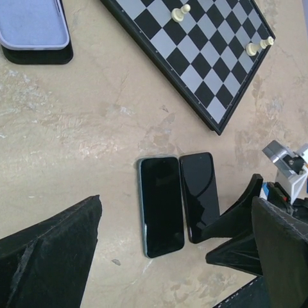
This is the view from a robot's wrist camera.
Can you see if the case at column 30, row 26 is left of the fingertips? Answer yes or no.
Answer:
Yes
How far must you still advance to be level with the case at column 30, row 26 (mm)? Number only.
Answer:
240
